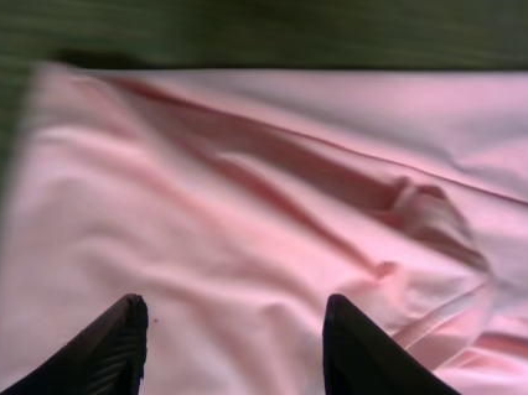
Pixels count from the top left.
Q1. what's the forward distance to the pink cloth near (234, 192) from the fingertips along the tool axis
(Unit: centimeters) Number only.
A1. 12.6

Q2. In the left-right direction, how far is the pink cloth from the fingers, in centimeters? Number only. Positive means right.
A2. +0.4

